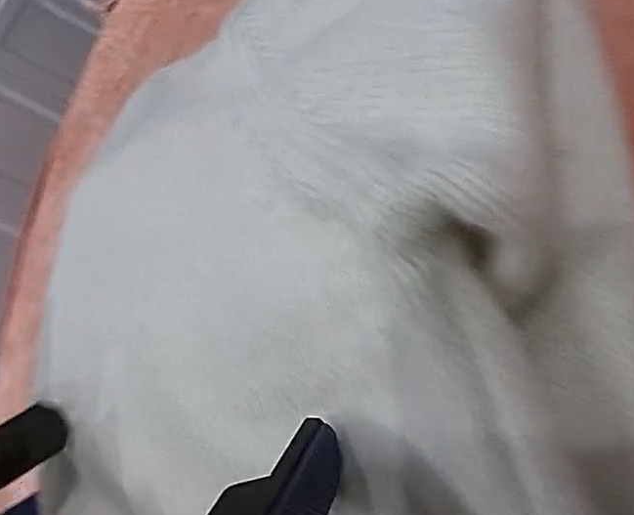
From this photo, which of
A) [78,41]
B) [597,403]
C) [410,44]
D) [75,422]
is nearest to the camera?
[597,403]

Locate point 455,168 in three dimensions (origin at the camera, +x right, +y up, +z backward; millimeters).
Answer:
(27, 17, -115)

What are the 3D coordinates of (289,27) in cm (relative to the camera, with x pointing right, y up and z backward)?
(-1.2, 7.6, -19.4)

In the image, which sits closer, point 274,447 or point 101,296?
point 274,447

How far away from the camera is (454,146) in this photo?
0.385 ft

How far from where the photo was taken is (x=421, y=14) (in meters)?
0.143

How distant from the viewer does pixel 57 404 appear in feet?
0.779

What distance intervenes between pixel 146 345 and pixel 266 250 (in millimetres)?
63

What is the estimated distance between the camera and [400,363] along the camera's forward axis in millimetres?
119

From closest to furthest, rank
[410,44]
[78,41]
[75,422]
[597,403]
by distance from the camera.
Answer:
[597,403]
[410,44]
[75,422]
[78,41]

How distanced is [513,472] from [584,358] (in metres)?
0.025

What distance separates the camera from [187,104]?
0.231 metres

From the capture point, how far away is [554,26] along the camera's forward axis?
13.1 centimetres

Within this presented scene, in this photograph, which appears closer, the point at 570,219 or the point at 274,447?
the point at 570,219

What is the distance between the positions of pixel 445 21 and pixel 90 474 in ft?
0.632

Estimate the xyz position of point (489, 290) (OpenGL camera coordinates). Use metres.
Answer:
(0.033, -0.006, -0.115)

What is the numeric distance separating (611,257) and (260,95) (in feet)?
0.401

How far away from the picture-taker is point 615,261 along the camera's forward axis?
0.104m

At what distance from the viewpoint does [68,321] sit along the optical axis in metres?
0.247

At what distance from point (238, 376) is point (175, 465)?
0.133ft

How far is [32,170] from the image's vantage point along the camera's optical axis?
157.3cm

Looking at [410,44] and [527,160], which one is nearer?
[527,160]

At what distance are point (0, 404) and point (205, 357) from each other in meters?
0.651
